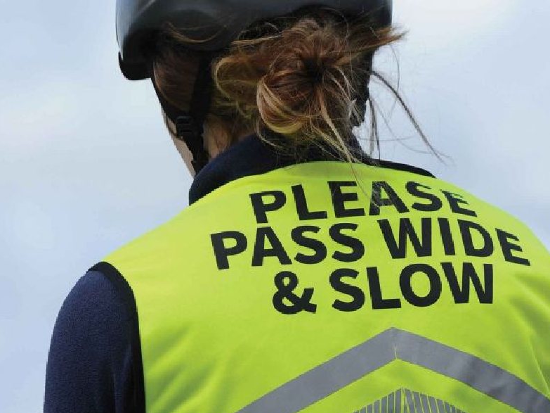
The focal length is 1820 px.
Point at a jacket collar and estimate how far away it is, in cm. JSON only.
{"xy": [267, 162], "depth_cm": 169.5}
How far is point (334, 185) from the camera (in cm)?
167.0
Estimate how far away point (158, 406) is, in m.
1.518
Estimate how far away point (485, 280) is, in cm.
160.8
